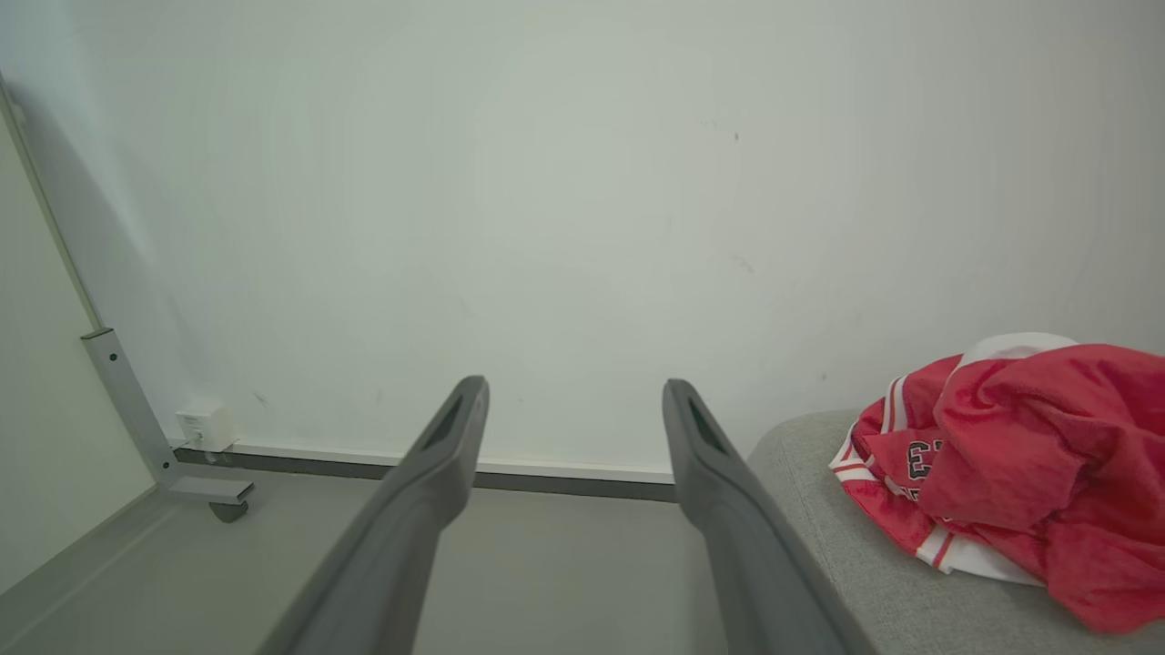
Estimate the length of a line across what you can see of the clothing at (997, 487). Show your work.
Real size ≈ 13.5 cm
Opposite edges: (997, 337), (997, 579)
Size in the image = 579 − 337 = 242 px
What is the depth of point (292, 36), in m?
0.57
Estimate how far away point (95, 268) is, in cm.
80.5
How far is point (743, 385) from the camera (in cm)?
68.2
